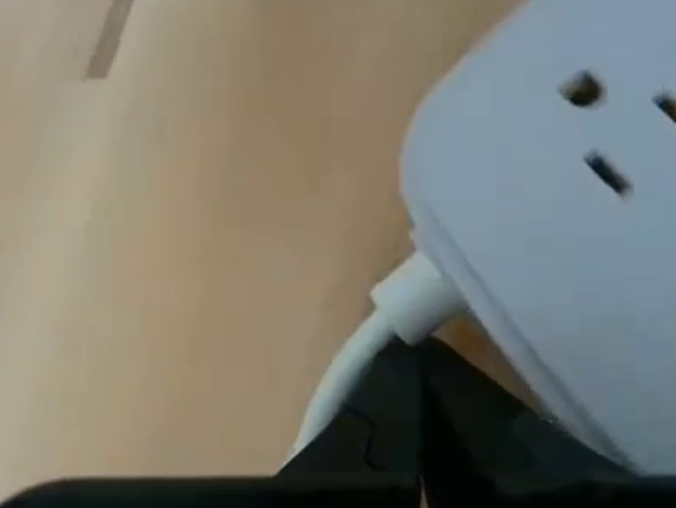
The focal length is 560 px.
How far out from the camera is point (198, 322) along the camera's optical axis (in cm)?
14.4

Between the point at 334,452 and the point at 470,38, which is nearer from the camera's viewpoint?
the point at 334,452

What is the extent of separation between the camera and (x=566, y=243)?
0.11 metres

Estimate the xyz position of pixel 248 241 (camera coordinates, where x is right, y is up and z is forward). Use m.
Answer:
(-0.023, 0.003, 0.146)

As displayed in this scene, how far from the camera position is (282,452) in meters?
0.13

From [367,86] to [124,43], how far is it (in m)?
0.09

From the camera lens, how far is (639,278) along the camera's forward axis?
0.11 m

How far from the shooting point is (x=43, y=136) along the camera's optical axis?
185 millimetres

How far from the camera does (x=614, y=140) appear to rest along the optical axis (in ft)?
0.37

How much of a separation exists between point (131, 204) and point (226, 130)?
3.5 cm

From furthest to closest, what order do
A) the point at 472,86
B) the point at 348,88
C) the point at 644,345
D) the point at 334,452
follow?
1. the point at 348,88
2. the point at 472,86
3. the point at 644,345
4. the point at 334,452

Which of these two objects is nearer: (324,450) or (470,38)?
(324,450)

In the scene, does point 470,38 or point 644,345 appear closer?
point 644,345

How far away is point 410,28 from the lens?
0.483 ft

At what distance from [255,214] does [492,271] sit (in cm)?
6.4

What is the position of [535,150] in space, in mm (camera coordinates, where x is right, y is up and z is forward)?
(43, 22, 119)

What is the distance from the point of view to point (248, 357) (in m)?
0.14

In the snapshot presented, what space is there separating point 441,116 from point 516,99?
1.7cm

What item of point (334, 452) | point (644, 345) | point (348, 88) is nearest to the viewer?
point (334, 452)

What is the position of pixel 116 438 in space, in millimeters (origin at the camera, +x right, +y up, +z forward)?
(-56, -47, 143)

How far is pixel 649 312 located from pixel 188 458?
0.11 metres

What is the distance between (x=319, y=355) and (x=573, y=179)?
0.224 feet

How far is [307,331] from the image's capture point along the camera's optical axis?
0.13m
